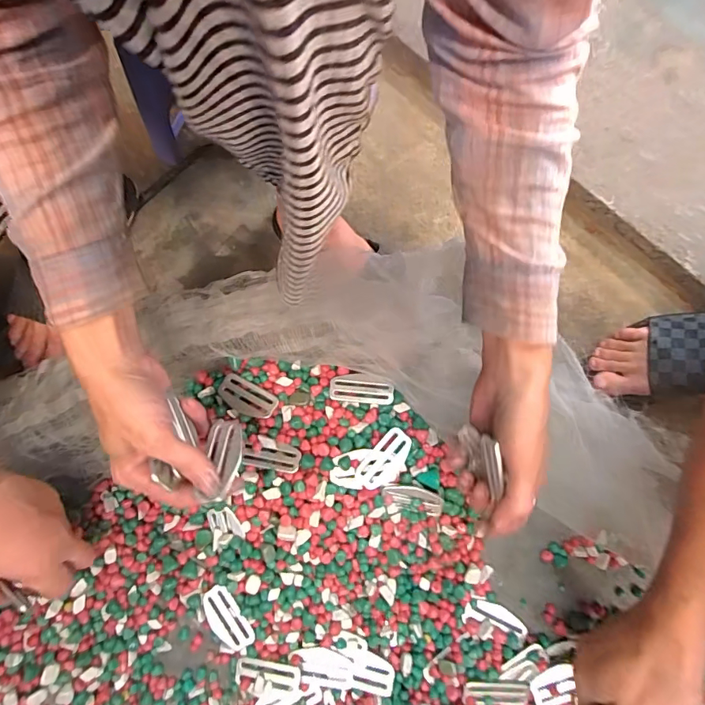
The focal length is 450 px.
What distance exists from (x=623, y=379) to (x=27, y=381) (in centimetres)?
66.5

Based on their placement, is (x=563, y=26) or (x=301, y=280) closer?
(x=563, y=26)

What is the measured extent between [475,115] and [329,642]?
43.9cm

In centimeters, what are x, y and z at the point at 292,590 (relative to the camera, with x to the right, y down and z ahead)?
(-5.4, 21.6, 41.1)

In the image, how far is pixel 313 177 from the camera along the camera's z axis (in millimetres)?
220

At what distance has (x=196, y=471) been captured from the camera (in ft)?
0.978

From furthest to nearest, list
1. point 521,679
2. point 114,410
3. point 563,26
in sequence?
point 521,679
point 114,410
point 563,26

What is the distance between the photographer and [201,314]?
1.327ft

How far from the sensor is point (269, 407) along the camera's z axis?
1.367ft

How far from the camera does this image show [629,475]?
0.385 metres

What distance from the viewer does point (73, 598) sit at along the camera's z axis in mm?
399

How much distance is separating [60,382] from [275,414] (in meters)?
0.183

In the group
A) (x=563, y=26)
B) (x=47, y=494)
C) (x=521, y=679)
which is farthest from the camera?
(x=521, y=679)

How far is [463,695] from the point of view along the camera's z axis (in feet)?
1.301

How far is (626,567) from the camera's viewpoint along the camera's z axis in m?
0.438

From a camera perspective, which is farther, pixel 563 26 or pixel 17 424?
pixel 17 424

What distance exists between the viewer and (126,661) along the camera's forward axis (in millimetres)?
410

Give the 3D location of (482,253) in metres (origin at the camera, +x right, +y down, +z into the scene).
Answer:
(0.092, -0.070, 0.319)

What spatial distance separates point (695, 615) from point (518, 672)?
0.182 meters

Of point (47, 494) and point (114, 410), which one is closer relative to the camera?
point (114, 410)

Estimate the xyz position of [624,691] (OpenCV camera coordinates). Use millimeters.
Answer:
(181, 225, 301)

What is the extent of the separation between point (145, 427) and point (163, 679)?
0.925 feet

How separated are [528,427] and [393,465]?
13.6 centimetres
